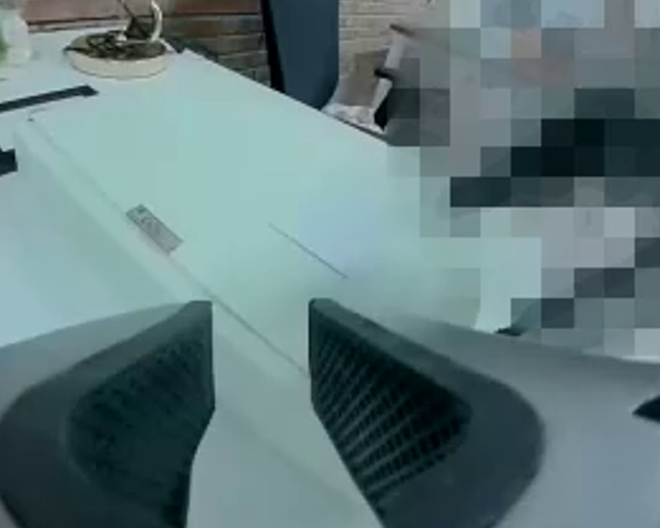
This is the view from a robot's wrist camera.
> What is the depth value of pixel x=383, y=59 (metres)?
1.895 metres.
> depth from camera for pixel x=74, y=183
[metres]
0.207 metres.
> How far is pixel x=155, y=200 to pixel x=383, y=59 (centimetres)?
203.7 centimetres.
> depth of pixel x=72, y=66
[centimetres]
39.8 centimetres.
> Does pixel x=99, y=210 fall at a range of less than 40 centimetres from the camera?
Yes.
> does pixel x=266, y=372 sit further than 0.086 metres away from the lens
Yes.
